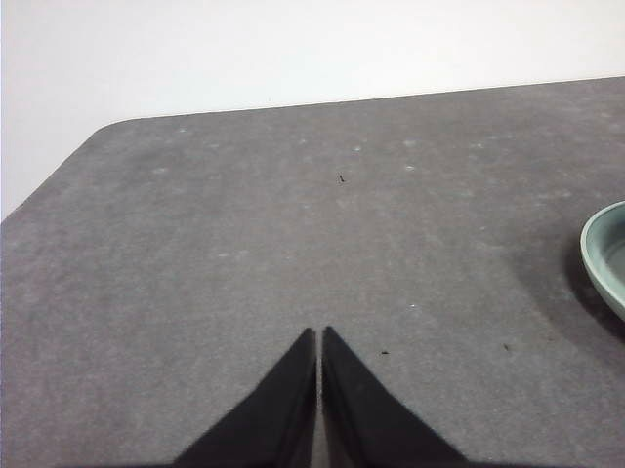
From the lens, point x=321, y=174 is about 19 in away.
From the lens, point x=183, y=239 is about 15 in away.
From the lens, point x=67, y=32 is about 24 in away.
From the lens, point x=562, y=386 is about 10 in away.
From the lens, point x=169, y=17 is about 24 in away.
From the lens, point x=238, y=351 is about 11 in away.
